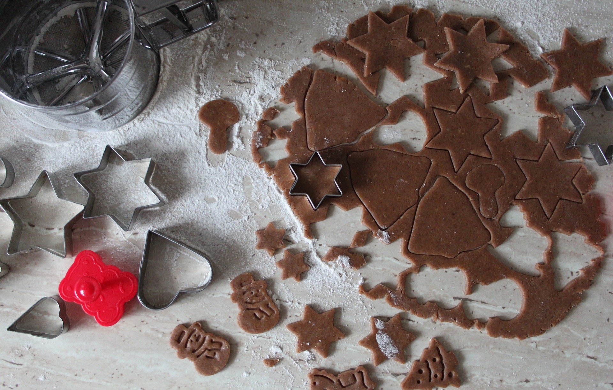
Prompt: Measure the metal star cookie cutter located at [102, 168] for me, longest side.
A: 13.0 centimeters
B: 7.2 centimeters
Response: B: 7.2 centimeters

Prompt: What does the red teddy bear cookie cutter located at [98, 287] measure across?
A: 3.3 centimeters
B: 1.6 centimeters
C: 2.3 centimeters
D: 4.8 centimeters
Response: D: 4.8 centimeters

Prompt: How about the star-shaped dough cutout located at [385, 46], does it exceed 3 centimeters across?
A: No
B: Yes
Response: B: Yes

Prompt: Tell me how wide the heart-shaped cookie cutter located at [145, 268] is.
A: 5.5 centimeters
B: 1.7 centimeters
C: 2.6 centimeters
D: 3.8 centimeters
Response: A: 5.5 centimeters

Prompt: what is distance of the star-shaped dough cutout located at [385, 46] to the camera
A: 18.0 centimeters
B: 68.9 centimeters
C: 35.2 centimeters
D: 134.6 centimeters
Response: C: 35.2 centimeters

